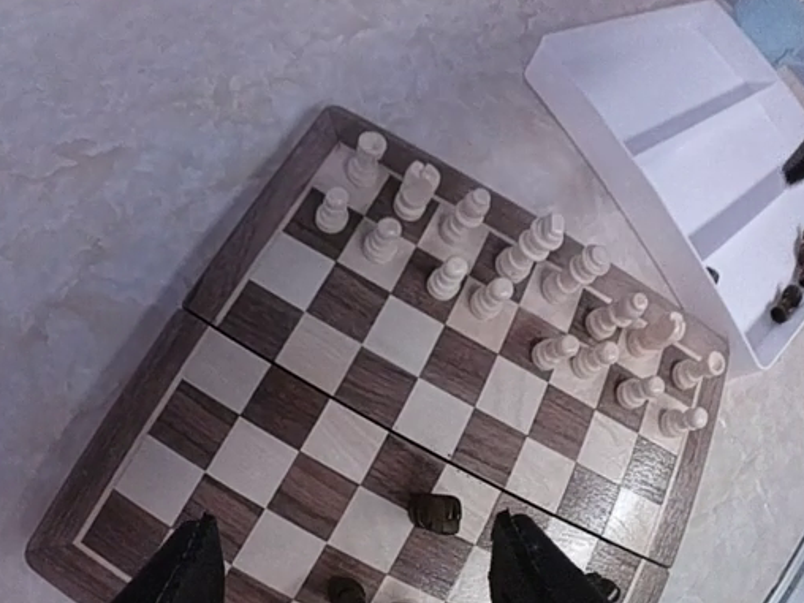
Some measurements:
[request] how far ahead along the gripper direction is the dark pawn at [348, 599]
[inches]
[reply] 2.5 inches
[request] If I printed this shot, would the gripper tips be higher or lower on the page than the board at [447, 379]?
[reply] lower
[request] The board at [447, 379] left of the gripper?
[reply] no
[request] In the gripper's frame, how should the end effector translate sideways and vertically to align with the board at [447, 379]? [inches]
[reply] right: 1.8 inches; down: 2.9 inches
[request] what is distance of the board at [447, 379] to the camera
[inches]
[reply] 10.2 inches
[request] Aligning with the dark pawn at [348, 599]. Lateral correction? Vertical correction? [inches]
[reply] left: 0.0 inches; down: 5.1 inches
